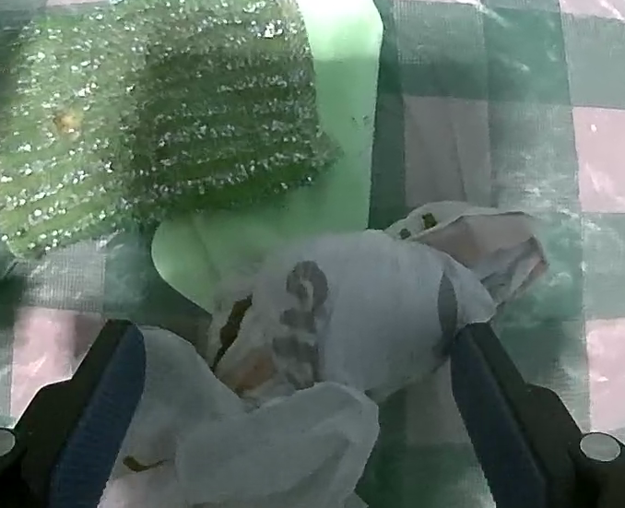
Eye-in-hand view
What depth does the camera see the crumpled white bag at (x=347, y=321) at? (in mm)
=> 120 mm
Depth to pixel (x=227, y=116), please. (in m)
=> 0.156 m
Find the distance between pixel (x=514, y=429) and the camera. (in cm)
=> 8.4 cm
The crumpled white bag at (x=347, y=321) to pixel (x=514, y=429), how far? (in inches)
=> 1.8 in
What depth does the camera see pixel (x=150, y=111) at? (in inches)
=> 6.0 in
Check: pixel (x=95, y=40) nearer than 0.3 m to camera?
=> yes
